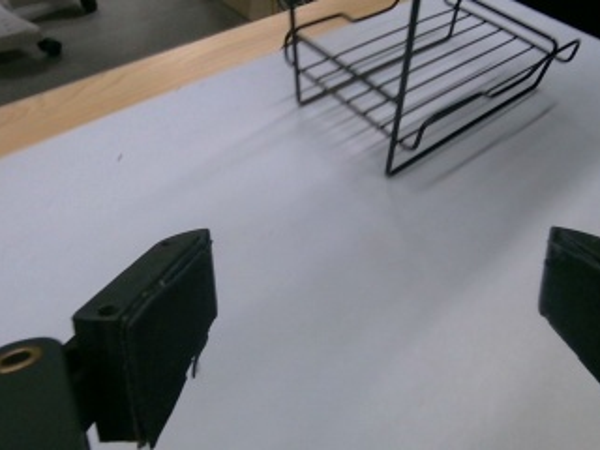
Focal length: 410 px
Query: Identify the one closer to the camera: point (107,75) or point (285,214).
1. point (107,75)
2. point (285,214)
Result: 2
Query: Which is nearer to the camera, would you say: point (169,299) or point (387,83)?
1. point (387,83)
2. point (169,299)
Result: 2
Query: Is point (4,137) at less than 0.16 m from the camera?
1. No
2. Yes
Result: 1
Query: At what distance from the camera does point (190,139) appear?
1. 0.313 m
2. 1.157 m
3. 0.484 m
4. 0.748 m
Result: 1
